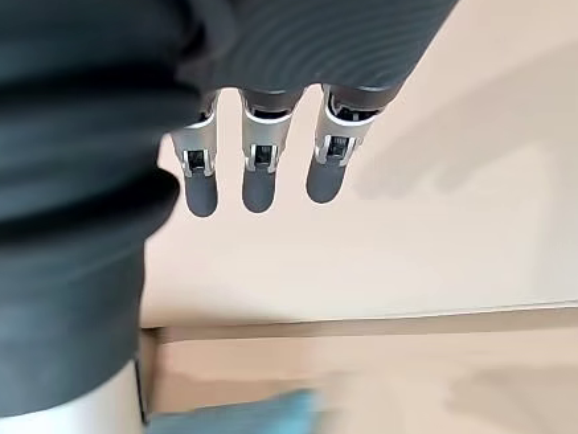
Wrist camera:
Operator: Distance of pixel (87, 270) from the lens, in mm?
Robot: approximately 59 millimetres
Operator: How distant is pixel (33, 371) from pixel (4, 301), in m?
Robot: approximately 0.016 metres
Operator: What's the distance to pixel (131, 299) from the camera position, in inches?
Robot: approximately 2.8 inches
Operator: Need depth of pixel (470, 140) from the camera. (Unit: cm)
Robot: approximately 22.8 centimetres
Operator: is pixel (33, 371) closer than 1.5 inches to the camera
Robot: no
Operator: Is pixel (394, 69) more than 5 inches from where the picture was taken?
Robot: no
